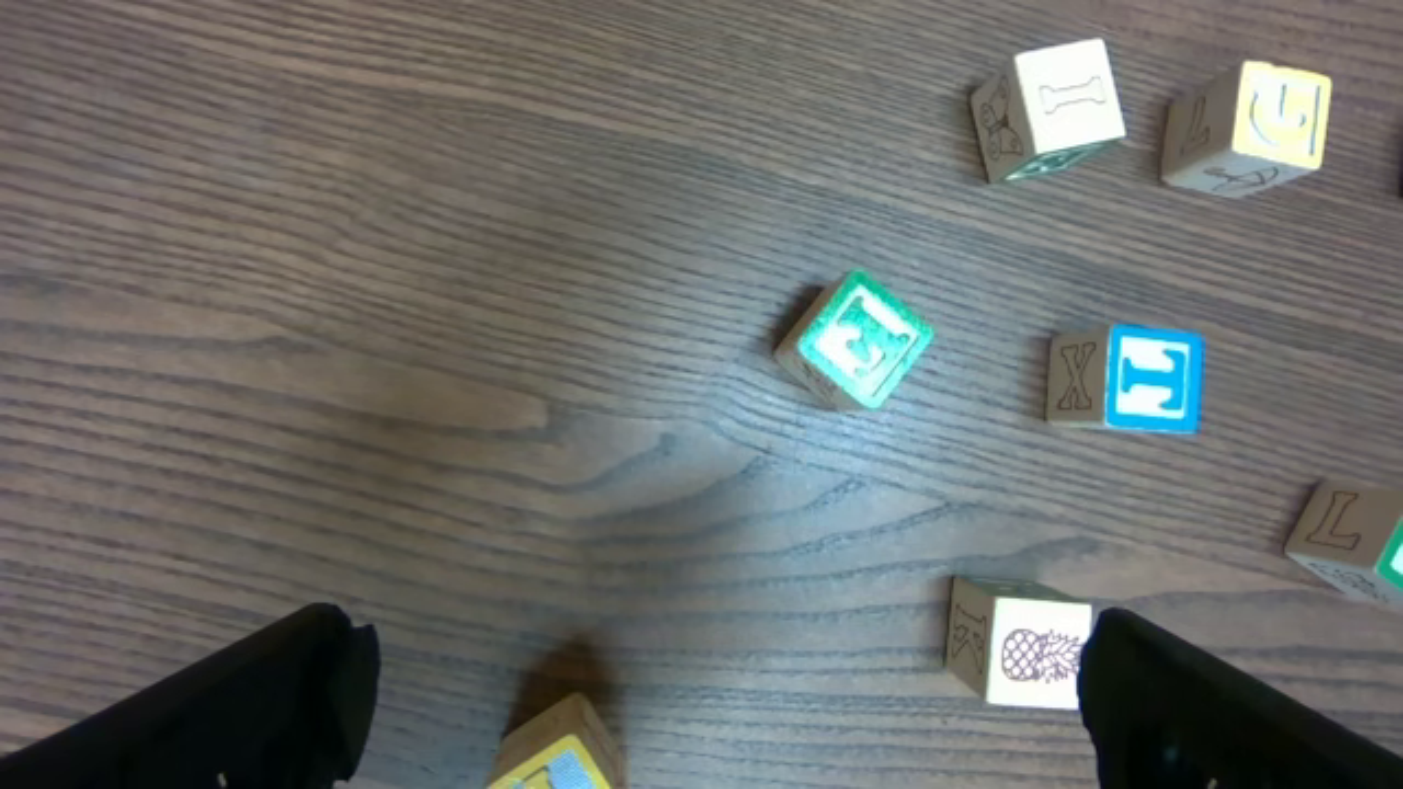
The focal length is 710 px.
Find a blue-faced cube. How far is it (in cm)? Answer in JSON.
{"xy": [1123, 369], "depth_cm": 20.9}
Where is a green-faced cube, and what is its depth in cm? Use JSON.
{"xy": [860, 338], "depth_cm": 20.2}
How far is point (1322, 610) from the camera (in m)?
0.25
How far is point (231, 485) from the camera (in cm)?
21.2
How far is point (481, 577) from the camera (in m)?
0.22
